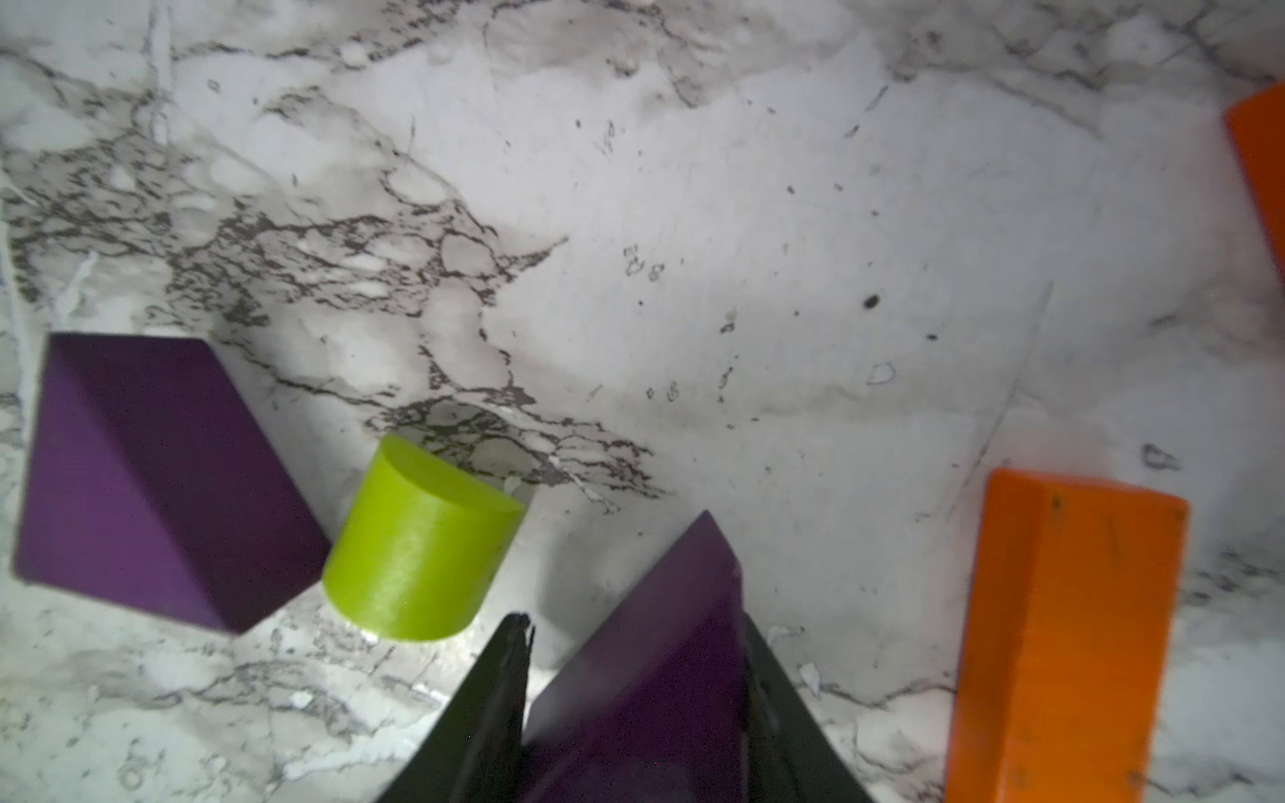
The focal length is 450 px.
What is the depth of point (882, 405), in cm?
10.1
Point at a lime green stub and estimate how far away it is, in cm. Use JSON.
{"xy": [424, 549], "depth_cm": 8.9}
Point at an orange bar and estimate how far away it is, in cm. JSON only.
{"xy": [1071, 639], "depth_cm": 8.9}
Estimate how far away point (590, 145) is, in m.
0.100
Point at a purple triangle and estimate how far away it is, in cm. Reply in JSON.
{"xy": [654, 666], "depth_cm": 7.5}
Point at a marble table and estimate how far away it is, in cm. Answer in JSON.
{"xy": [765, 279], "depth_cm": 10.0}
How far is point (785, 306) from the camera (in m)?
0.100
